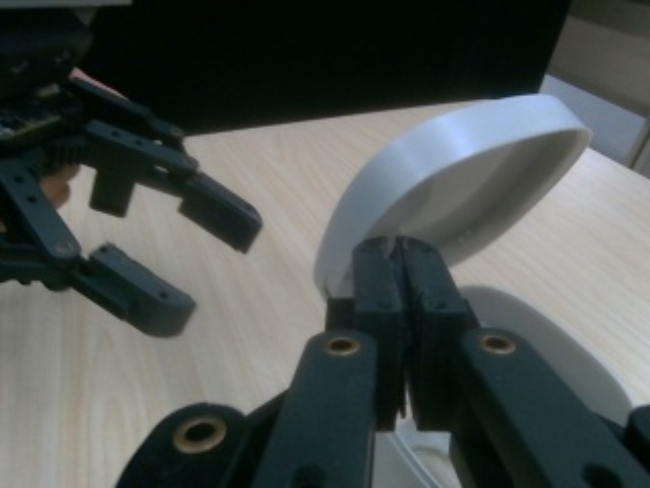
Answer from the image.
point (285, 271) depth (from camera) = 0.31 metres
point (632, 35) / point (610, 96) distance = 0.20 metres
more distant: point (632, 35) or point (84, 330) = Point (632, 35)
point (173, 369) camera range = 0.25 metres
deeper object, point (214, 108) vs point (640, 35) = Point (640, 35)
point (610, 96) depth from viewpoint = 1.51 metres
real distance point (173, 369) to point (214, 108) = 0.53 metres
